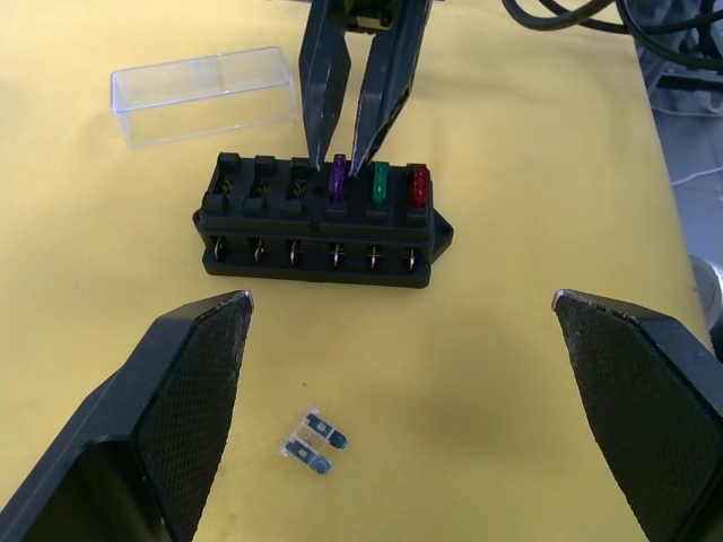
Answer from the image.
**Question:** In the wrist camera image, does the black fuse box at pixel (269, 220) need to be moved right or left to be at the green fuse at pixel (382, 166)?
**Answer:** Right.

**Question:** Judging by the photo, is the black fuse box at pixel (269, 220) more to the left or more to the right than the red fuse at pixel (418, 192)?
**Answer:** Left.

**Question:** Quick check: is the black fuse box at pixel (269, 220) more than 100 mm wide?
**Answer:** No.

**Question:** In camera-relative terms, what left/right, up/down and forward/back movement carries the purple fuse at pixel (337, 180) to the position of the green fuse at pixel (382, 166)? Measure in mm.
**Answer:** Right 18 mm, up 6 mm, forward 1 mm.

